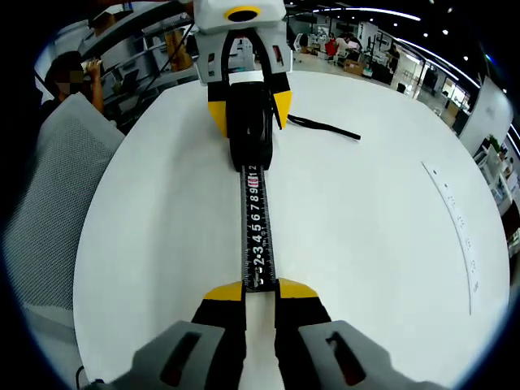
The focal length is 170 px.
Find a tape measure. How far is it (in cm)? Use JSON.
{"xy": [258, 276], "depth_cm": 11.8}
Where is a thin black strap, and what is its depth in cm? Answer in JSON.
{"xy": [304, 122], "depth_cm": 23.8}
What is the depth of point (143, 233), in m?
0.15
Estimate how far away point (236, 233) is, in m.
0.15
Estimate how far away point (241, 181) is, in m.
0.17
